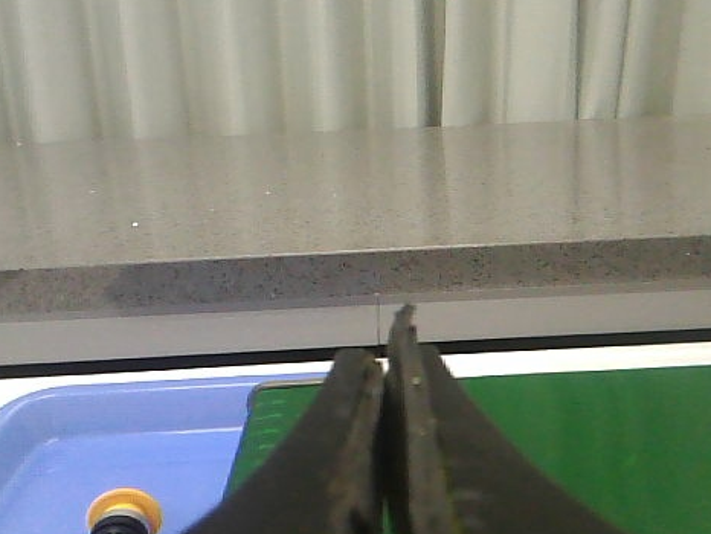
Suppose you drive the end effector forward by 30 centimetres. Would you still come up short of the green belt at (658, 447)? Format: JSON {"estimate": false}
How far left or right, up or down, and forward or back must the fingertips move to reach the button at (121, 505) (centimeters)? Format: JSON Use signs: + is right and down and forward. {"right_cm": -13.5, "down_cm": 20.4, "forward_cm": 22.6}
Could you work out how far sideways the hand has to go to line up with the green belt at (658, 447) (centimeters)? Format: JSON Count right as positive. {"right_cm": 13.5}
